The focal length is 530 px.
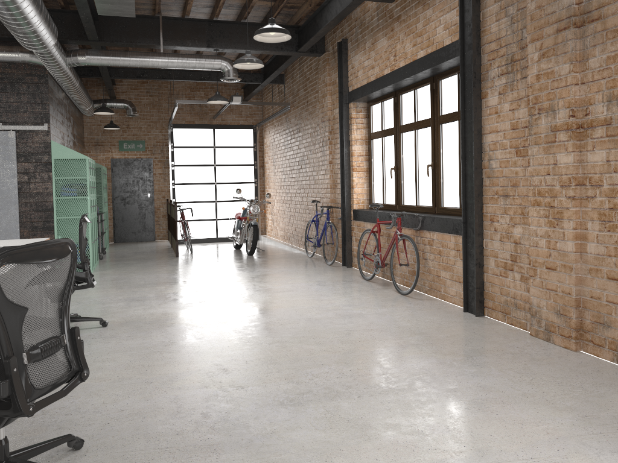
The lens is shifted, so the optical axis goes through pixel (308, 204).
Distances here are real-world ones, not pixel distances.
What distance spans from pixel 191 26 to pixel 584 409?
7705mm

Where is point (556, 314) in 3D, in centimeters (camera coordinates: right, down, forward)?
(193, 86, 416)

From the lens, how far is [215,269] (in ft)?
27.8

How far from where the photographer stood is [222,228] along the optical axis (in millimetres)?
14099

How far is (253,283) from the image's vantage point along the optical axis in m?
7.22

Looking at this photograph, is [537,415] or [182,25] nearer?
[537,415]

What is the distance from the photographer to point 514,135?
463 cm

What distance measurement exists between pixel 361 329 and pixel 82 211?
5526 mm

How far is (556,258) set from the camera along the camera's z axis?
413 centimetres

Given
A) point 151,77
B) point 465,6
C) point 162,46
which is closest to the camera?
point 465,6

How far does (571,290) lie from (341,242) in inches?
188

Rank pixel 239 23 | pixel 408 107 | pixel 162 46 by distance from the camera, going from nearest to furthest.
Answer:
pixel 408 107
pixel 162 46
pixel 239 23

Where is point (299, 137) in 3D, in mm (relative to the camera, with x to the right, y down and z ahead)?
(-205, -1390, 11028)

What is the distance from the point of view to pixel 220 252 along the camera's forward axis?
11.3 meters

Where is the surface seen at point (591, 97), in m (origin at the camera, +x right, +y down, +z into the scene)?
(2.02, -0.76, 3.83)

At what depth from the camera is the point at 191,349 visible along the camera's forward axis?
4.28m

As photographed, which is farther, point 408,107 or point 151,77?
point 151,77

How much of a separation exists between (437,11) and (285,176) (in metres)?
6.82

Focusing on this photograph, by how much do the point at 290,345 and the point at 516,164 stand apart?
2.46 meters

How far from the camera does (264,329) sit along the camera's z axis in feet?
15.9

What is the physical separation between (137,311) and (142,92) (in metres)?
9.01

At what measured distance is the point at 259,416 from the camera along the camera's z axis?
2996mm

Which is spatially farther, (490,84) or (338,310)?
(338,310)
